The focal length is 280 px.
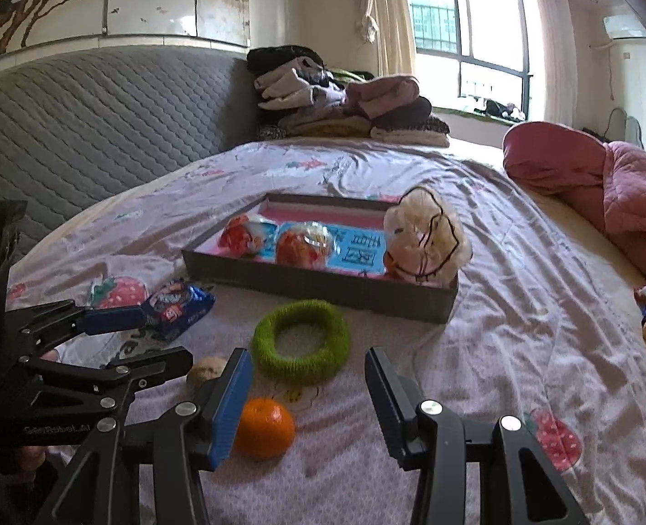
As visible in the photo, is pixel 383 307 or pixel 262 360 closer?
pixel 262 360

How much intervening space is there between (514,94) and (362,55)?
196.2cm

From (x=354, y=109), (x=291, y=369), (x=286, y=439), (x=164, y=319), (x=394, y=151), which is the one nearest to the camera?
(x=286, y=439)

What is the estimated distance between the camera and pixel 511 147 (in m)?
0.72

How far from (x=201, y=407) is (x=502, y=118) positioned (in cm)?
332.4

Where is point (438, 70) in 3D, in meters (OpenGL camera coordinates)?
(1.408, 2.329, -2.592)

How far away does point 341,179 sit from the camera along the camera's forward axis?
24.17 inches

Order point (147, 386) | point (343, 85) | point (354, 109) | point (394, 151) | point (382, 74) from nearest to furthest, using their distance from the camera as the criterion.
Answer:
point (147, 386)
point (394, 151)
point (354, 109)
point (343, 85)
point (382, 74)

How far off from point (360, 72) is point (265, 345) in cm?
292.2

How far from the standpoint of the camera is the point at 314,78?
1.30 m

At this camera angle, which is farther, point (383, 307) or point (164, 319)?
point (383, 307)

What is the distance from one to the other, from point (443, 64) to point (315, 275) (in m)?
3.63

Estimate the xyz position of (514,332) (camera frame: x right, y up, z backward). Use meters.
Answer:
(0.186, -0.063, -0.218)

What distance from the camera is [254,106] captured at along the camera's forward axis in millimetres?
1329

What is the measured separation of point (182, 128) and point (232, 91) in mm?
436

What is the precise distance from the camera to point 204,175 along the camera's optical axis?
713 mm

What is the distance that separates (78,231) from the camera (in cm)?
41.8

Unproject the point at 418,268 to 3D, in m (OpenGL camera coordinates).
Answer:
(0.081, -0.004, -0.229)

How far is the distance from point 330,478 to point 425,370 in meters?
0.11

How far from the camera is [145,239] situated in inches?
15.60

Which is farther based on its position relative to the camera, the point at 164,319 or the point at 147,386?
the point at 164,319

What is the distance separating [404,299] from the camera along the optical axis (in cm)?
24.0

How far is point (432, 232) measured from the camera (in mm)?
252
